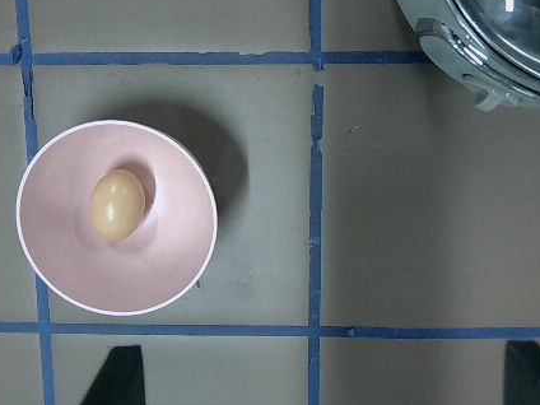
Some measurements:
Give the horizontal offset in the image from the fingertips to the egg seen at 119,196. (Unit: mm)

Left: 136 mm.

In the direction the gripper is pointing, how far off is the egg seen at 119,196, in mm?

302 mm.

